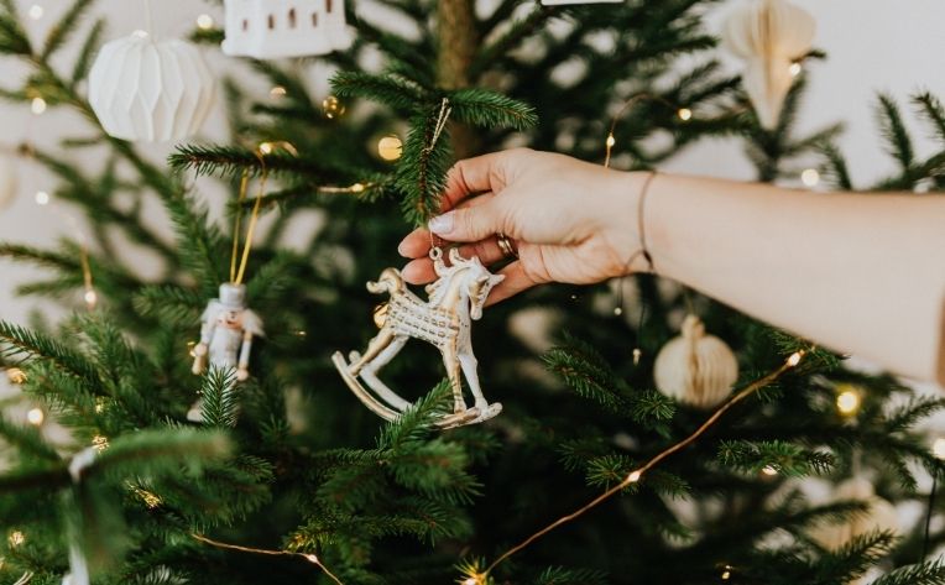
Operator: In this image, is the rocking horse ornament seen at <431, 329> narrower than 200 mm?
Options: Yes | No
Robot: Yes
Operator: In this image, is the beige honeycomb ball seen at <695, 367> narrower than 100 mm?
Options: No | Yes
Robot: Yes
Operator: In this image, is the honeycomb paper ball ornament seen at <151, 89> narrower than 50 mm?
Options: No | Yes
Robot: No
